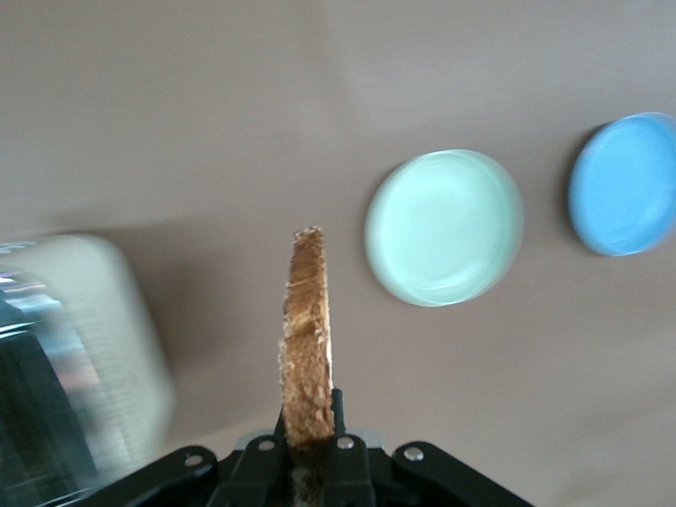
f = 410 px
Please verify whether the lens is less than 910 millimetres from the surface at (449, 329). Yes
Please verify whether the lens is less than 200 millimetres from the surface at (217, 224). No
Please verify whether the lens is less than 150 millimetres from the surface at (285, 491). Yes
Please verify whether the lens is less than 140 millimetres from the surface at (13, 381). No
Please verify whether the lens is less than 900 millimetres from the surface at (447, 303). Yes
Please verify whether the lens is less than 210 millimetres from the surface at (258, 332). No
